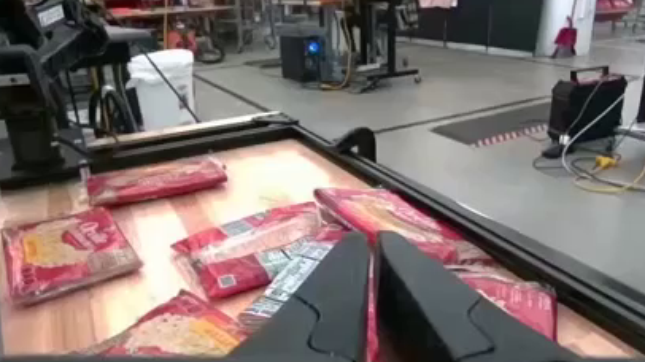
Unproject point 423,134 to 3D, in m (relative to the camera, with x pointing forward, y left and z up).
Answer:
(3.723, -0.723, 0.337)

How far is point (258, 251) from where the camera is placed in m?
0.470

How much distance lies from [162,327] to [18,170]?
44.5cm

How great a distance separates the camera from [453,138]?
353.0 cm

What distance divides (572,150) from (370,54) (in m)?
2.211

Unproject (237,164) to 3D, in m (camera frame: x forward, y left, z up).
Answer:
(0.704, 0.115, 0.023)

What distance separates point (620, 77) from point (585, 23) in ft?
8.350

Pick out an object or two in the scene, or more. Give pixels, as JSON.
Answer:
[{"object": "bags", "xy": [517, 300]}]

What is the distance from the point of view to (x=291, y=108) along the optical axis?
4.237 m

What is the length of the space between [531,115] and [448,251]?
384.8 cm

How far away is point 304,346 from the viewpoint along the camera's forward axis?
2.42 inches

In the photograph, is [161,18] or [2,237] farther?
[161,18]

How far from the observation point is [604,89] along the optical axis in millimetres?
3137

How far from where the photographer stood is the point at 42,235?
1.670ft

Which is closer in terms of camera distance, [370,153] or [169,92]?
[370,153]

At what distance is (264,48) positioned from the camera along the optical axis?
5.884 metres

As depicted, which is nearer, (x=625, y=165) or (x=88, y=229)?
(x=88, y=229)

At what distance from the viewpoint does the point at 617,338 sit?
0.355 metres
